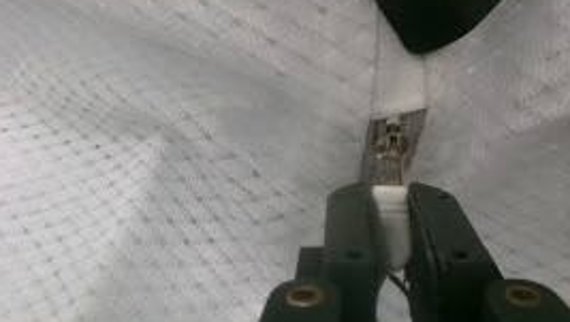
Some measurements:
Check whether point 282,301 lies at a greater depth than point 259,263. (yes/no)
No.

Check whether point 261,293 lies at a greater depth than point 468,224. (yes/no)
Yes.

depth of point 212,259
About 13.9 centimetres.

Tell me how far into the scene point 129,267 sits, measured from the camera.
About 13.6 centimetres.

How far does point 73,235 lie from the point of view of this shot?
About 14.5 centimetres.

